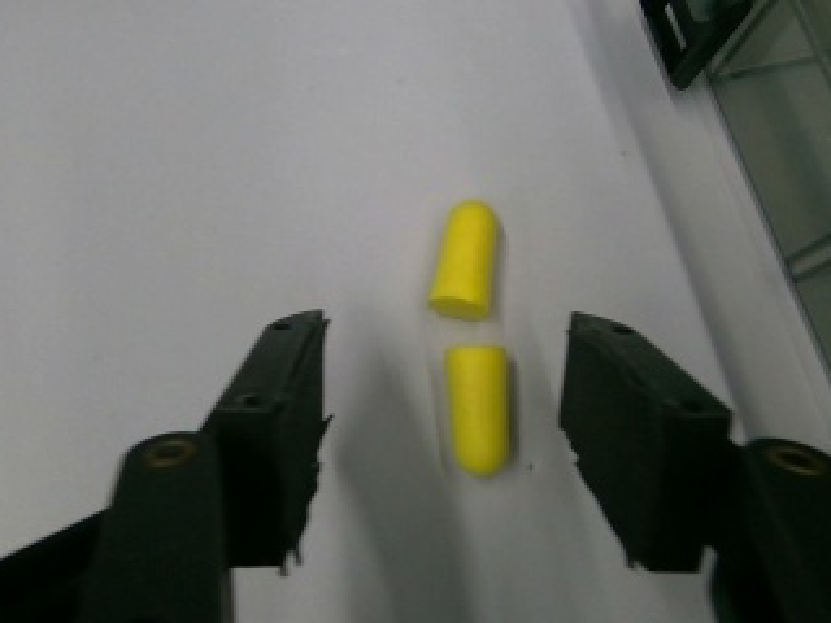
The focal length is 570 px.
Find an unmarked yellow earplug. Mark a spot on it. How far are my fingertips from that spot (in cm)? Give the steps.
Where the fingertips would meet: at (433, 344), depth ~ 11.2 cm
Unmarked yellow earplug: at (479, 411), depth ~ 10.7 cm
Ahead = object depth - fingertip depth = 10.7 - 11.2 = -0.5 cm
Right of the fingertips ~ 0.8 cm
Down from the fingertips ~ 1.2 cm
Distance = sqrt(ahead**2 + right**2 + down**2) = sqrt((-0.5)**2 + 0.8**2 + 1.2**2) = 1.5 cm
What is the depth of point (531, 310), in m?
0.122
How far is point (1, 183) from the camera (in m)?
0.139
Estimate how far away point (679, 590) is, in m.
0.106
